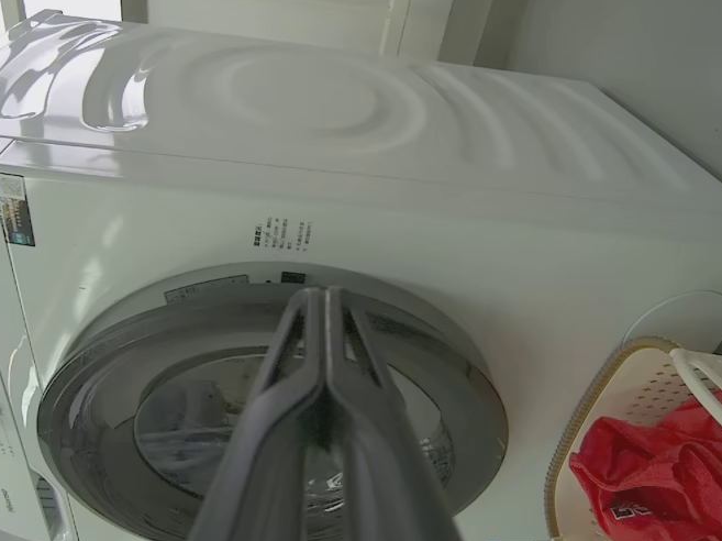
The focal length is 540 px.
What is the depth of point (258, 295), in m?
0.46
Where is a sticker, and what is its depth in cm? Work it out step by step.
Pixel: (7, 183)
Endpoints: (7, 174), (21, 244)
Size in the image = sqrt((21 - 7)**2 + (244 - 174)**2) = 71 px
True size ~ 6.3 cm
Distance = focal length * true size / size in the image = 540 * 6.3 / 71 = 47.9 cm
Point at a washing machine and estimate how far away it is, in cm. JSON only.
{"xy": [129, 177], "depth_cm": 44.9}
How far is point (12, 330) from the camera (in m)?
0.53
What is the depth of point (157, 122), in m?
0.54
